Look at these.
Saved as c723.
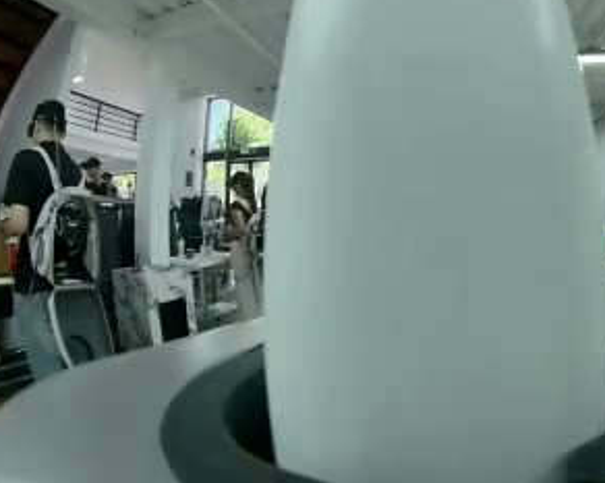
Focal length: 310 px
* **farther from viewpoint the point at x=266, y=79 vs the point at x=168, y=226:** The point at x=266, y=79.
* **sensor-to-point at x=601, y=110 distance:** 317cm.
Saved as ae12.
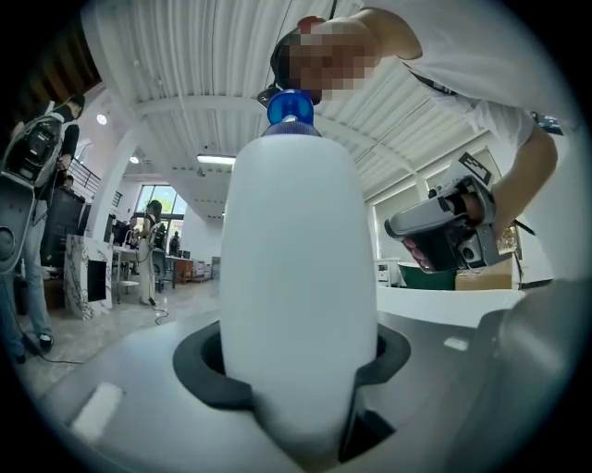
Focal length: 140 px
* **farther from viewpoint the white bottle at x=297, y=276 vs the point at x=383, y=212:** The point at x=383, y=212.
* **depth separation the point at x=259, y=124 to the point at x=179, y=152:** 29cm.
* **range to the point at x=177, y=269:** 353cm.
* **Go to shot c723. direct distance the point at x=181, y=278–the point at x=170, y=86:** 176cm.
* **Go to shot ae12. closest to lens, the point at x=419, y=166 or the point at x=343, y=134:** The point at x=343, y=134.
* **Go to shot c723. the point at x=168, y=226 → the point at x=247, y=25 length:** 196cm.
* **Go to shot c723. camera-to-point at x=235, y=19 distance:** 216cm.
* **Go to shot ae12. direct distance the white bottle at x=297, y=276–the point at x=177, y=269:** 523cm.
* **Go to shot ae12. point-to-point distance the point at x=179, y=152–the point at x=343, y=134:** 327cm.
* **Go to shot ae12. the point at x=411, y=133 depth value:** 179cm.
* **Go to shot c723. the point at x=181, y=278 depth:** 270cm.
